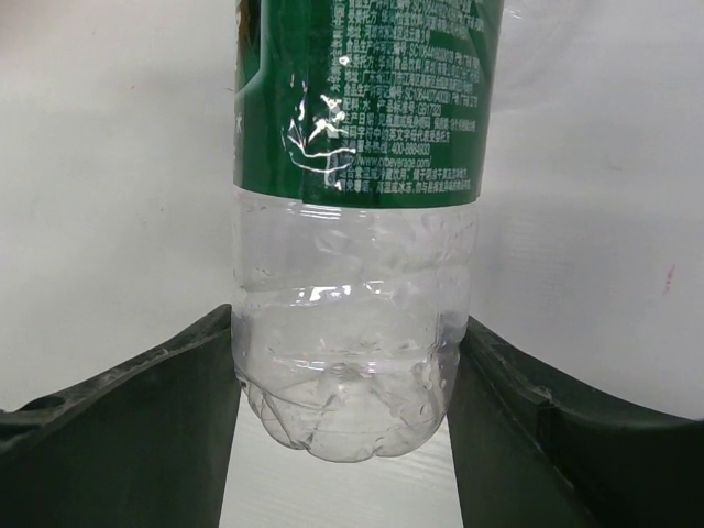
| how much farther the point at (596, 318) is than the point at (168, 487) (inches) | 6.8 |
| viewer distance to the point at (245, 213) (inches) | 3.9 |
| the point at (17, 101) depth estimate (inches) | 16.2 |
| distance from camera to the point at (307, 98) (inches) | 3.3 |
| distance the point at (307, 98) to the point at (245, 213) (inches) | 1.1 |
| the point at (168, 487)–the point at (17, 101) distance (inches) | 17.9 |
| less depth (the point at (624, 308) vs the point at (332, 282)) | point at (332, 282) |
| Distance (the point at (596, 318), the point at (332, 282)) (inches) | 8.6 |
